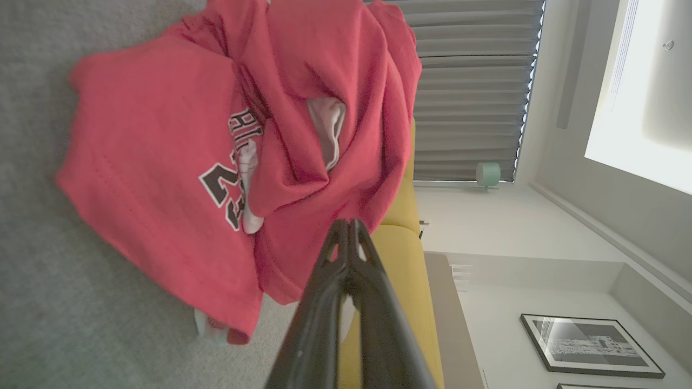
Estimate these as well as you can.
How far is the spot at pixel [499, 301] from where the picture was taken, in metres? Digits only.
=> 1.894
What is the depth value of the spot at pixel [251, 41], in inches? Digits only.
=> 4.5
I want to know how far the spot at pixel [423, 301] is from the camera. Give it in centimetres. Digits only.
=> 114.1
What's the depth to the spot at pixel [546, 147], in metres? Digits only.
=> 3.270
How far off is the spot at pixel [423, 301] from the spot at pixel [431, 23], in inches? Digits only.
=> 129.8
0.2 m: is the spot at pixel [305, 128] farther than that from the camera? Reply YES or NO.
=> NO.
